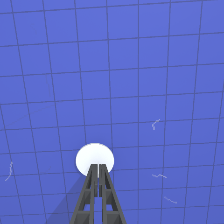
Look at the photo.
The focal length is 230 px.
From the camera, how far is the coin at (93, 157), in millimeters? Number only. 139
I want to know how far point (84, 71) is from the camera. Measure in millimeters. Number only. 124
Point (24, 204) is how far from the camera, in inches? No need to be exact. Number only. 6
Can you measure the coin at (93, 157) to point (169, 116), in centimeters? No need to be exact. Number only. 5
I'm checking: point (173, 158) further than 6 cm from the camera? Yes.
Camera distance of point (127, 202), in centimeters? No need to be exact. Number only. 15
